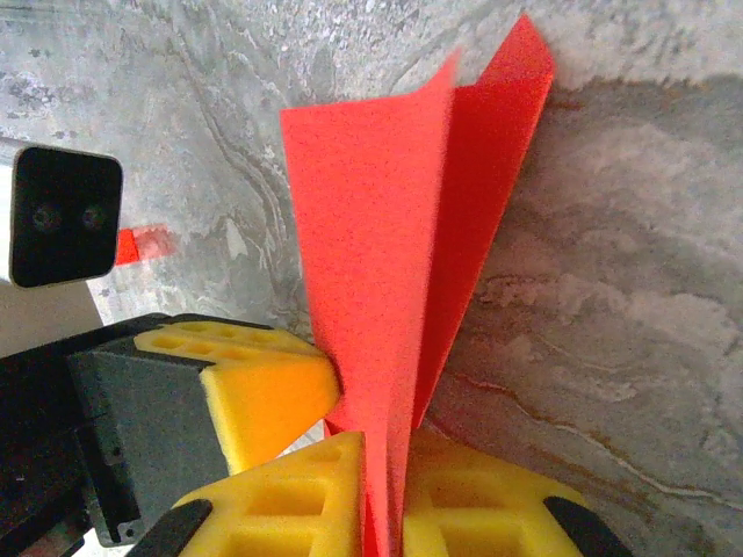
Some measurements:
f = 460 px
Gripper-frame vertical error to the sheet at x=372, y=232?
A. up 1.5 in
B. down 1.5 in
A
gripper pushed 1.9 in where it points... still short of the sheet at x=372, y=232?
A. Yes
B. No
B
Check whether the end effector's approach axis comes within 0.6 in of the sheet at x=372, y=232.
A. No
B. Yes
A
